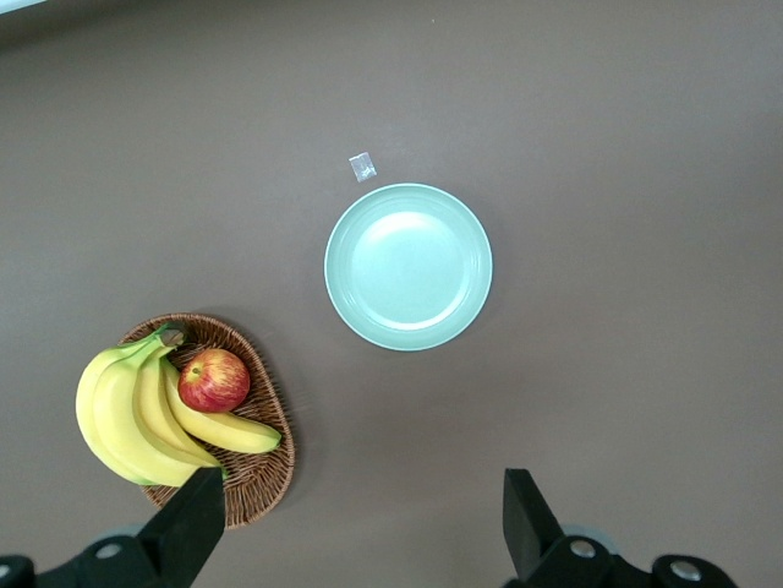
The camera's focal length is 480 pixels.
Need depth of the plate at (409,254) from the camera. That's 579 millimeters.
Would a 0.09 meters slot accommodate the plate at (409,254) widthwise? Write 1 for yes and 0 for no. 0
